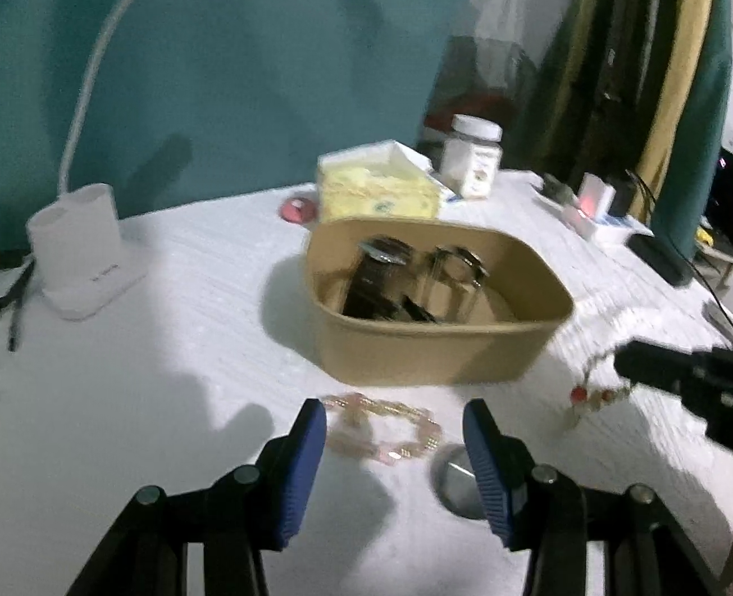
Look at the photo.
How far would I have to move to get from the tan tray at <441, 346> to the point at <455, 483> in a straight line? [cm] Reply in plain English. Straight line: 7 cm.
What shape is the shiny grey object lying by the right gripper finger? Round, like a disc
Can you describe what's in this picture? A robot gripper reaches over a white cloth surface with a beaded bracelet, a tan tub holding dark items, a tissue pack and a jar, while part of another black gripper at the right holds a beaded strand.
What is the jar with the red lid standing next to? The jar's lid is white, not red, and it stands beside the yellow tissue pack.
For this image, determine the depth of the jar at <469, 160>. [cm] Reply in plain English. Depth: 42 cm.
